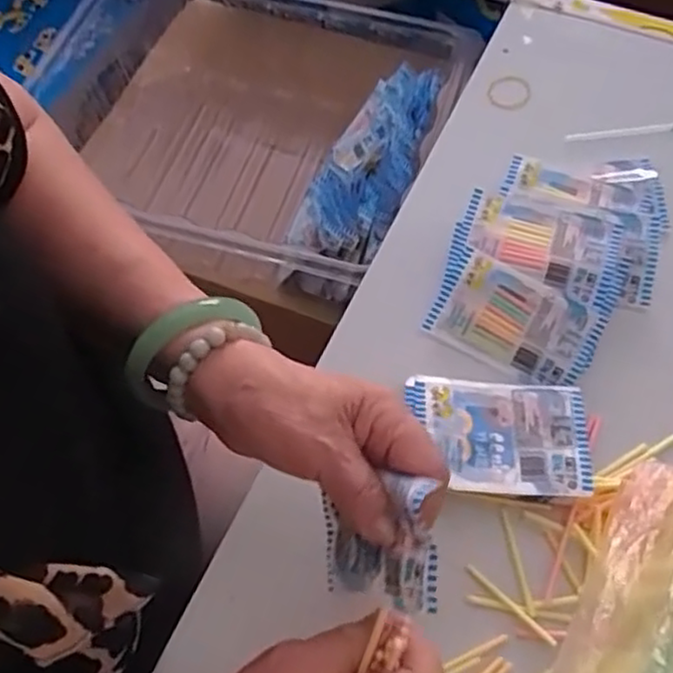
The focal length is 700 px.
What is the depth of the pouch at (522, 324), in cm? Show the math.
Edges: (439, 286), (590, 362)
Real size ~ 11.3 cm
Size in the image = sqrt((590 - 439)**2 + (362 - 286)**2) = 169 px
Distance from the camera = focal length * real size / size in the image = 700 * 11.3 / 169 = 46.8 cm
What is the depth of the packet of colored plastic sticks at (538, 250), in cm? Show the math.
Edges: (472, 224), (624, 277)
Real size ~ 11.0 cm
Size in the image = sqrt((624 - 472)**2 + (277 - 224)**2) = 161 px
Distance from the camera = focal length * real size / size in the image = 700 * 11.0 / 161 = 47.8 cm
